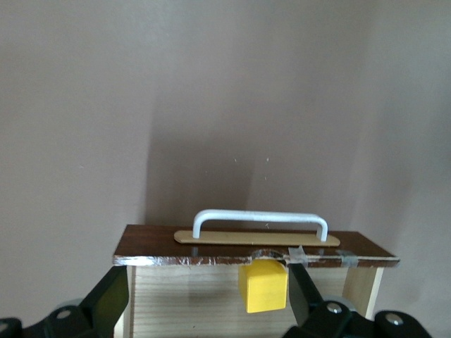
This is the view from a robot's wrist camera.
Q1. Is the yellow block located on the left relative to the gripper in this image?
A1. No

Q2. by how far is the yellow block above or below the gripper axis in the wrist cam image
Measure in mm. No need to be exact. Answer in a sentence.
A2. Measured in the wrist cam image, the yellow block's vertical distance from the end effector's aim line is 80 mm down.

Q3. How far away is the handle from the hand's fingertips, in mm? No need to be exact. Answer in a sentence.
A3. The handle lies roughly 141 mm from the fingertips.

